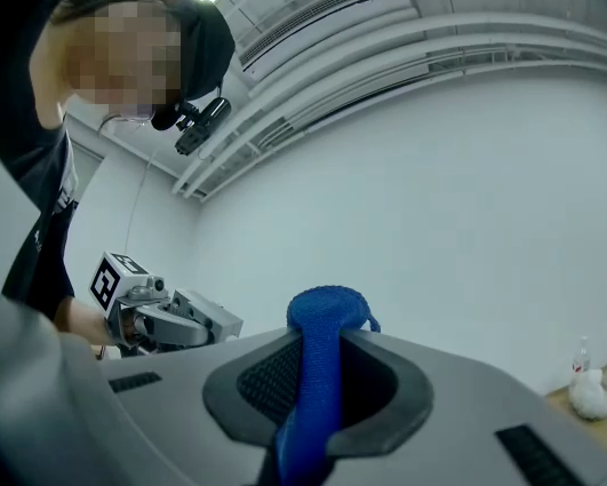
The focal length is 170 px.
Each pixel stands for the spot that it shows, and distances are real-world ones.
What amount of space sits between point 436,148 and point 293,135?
1.148 metres

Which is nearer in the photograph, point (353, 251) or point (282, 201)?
point (353, 251)

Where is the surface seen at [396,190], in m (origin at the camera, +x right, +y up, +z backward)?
(0.470, 0.273, -0.784)

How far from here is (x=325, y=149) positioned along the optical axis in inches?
47.91

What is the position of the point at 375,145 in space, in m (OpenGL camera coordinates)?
(0.447, 0.626, -0.952)

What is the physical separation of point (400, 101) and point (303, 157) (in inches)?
34.98

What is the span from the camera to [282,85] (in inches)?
38.64

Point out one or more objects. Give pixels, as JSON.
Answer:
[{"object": "blue cloth", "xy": [314, 391]}]

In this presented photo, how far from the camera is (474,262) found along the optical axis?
0.475m

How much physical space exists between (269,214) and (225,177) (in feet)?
4.851

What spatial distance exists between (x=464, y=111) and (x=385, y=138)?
56.4 cm

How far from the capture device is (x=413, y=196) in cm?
71.8

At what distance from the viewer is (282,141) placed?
1.465 metres

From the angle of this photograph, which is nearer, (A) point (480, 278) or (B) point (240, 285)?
(A) point (480, 278)

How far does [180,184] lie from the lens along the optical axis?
2001 millimetres

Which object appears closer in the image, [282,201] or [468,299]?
[468,299]

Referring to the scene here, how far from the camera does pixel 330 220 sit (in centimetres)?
96.7

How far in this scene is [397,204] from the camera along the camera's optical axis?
0.757 metres
